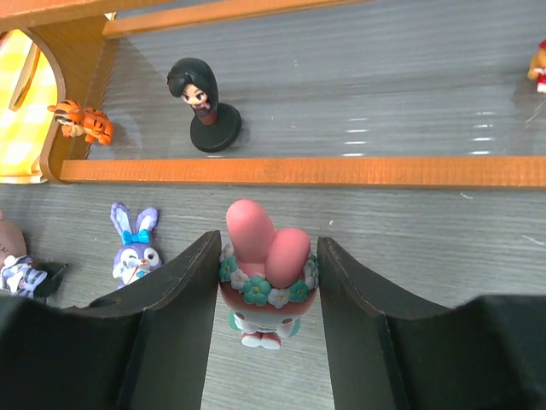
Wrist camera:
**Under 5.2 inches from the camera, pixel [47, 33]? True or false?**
False

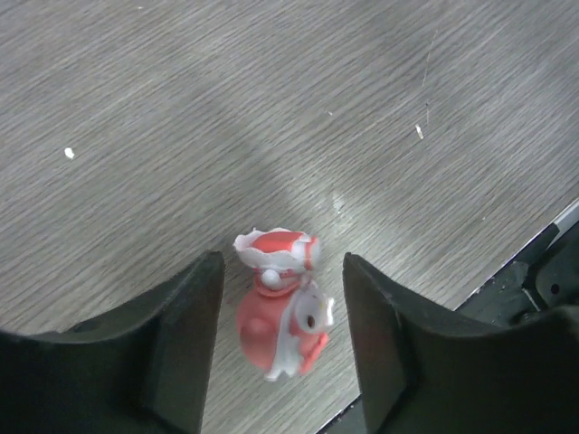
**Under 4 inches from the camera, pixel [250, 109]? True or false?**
False

